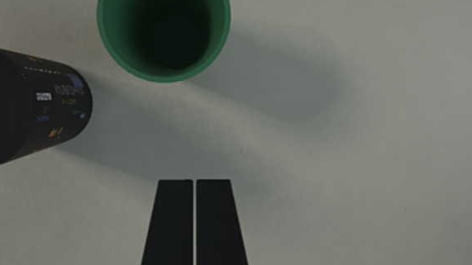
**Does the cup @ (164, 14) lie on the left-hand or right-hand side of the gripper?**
Left, no doubt.

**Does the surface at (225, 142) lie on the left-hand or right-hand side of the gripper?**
Right, no doubt.

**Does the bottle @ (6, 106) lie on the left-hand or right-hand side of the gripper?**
Left, no doubt.

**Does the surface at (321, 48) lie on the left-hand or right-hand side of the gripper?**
Right, no doubt.

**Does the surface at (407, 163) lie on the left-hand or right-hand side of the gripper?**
Right, no doubt.

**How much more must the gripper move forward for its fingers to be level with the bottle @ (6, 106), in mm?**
Still 78 mm.

